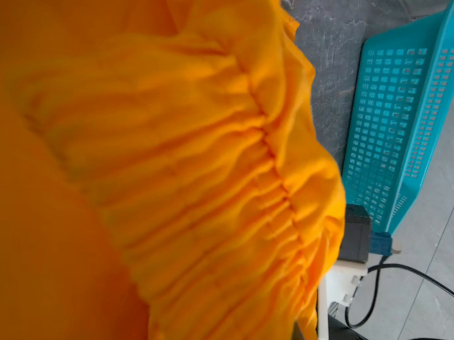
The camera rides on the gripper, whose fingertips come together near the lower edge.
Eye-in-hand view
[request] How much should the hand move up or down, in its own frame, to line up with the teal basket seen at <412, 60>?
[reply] Up: 95 millimeters.
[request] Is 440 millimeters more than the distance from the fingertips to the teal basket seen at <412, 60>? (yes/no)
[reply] Yes.
